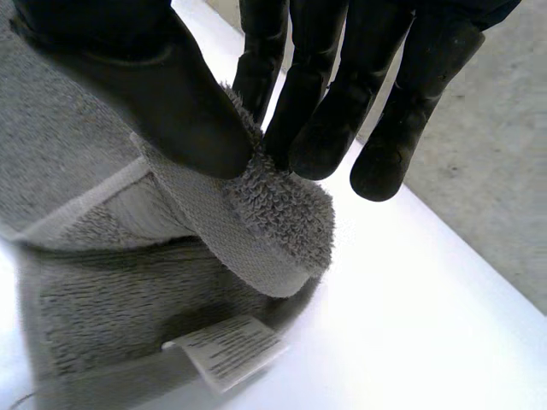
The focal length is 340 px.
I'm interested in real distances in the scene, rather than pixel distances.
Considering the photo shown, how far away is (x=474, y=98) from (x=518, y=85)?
0.06 meters

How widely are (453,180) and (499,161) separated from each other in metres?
0.07

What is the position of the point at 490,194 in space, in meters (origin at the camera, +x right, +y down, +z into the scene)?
(0.358, -0.013, 0.545)

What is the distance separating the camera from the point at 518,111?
0.51 meters

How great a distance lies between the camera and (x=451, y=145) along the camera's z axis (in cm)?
56.7

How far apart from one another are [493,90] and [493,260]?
27.5cm

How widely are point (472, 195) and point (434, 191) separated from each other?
0.192 ft

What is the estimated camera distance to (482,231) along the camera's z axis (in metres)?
0.56

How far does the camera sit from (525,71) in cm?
49.4

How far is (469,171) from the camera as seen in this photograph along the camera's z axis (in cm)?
55.7

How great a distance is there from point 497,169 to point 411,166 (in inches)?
5.23

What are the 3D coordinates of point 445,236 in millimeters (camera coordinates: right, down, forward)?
(283, 55, 541)

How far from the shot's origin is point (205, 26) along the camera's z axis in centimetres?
72.0

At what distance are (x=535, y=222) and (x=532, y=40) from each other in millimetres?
270

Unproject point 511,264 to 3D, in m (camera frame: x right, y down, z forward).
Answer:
(0.391, 0.101, 0.542)

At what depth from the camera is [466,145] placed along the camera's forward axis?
55.5 centimetres

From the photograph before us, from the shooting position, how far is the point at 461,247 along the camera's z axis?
54.1cm

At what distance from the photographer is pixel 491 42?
51.3 cm
